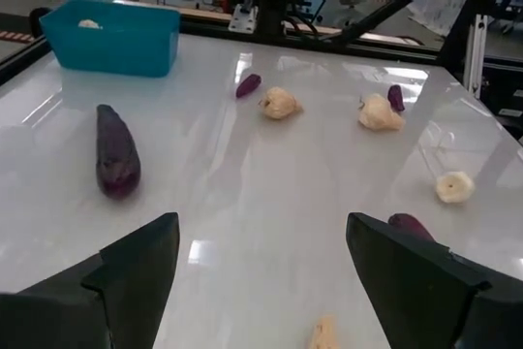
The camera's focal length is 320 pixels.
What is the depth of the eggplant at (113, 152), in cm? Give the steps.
Real size ≈ 3.7 cm
Opposite edges: (97, 152), (137, 152)
Apparent size = 137 - 97 = 40 px
Depth = focal length × real size / apparent size = 320 × 3.7 / 40 = 29.6 cm
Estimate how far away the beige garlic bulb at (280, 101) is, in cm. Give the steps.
Real size ≈ 4.3 cm
Opposite edges: (262, 110), (292, 96)
Apparent size = √((292 - 262)² + (110 - 96)²) = 33 px
Depth = focal length × real size / apparent size = 320 × 4.3 / 33 = 41.7 cm
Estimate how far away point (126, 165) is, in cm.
29.0
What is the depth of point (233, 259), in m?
0.26
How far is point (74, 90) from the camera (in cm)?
43.6
